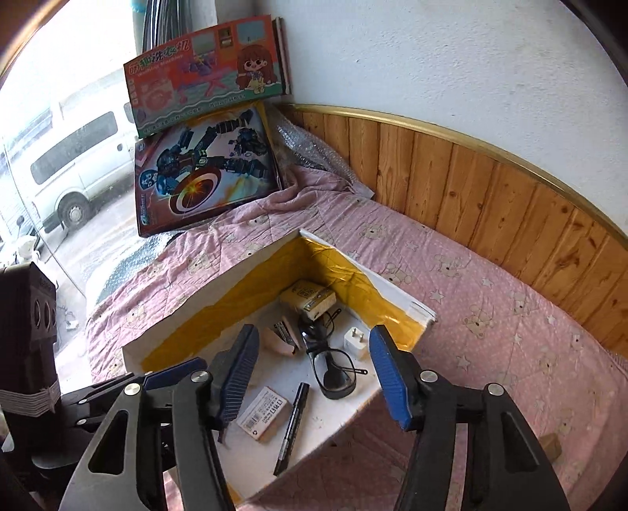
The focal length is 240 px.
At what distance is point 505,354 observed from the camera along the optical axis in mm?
283

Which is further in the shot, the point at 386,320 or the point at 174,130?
the point at 174,130

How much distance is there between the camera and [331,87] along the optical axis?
49.6cm

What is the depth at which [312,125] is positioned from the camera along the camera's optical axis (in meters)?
0.621

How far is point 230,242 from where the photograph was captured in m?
0.525

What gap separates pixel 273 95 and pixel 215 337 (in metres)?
0.683

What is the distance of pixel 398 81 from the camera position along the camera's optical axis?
369mm

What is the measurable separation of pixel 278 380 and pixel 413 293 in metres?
0.264

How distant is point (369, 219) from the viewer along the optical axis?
543mm

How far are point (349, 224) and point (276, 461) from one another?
471 millimetres

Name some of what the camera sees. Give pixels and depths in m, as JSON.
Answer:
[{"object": "pink bear-print quilt", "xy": [490, 314], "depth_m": 0.340}, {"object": "small card box", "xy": [263, 414], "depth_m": 0.259}, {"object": "wood-panelled wall", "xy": [490, 196], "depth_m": 0.364}, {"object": "white foam box", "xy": [165, 334], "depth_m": 0.261}, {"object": "pink stapler", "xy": [280, 340], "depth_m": 0.327}, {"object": "tissue pack", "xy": [312, 296], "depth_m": 0.353}]

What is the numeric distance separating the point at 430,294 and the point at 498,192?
24.4 centimetres

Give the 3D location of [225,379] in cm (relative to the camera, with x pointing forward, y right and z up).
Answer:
(7.6, -3.2, -4.0)

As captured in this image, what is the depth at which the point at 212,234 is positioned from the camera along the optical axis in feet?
1.770

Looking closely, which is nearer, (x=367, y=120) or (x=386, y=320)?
(x=386, y=320)

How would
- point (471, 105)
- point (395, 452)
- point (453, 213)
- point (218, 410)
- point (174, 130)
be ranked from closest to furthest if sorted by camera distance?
point (218, 410) → point (395, 452) → point (471, 105) → point (453, 213) → point (174, 130)

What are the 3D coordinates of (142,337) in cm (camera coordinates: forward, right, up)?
(23.3, -21.1, -8.7)

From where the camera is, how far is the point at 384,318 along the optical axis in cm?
30.2
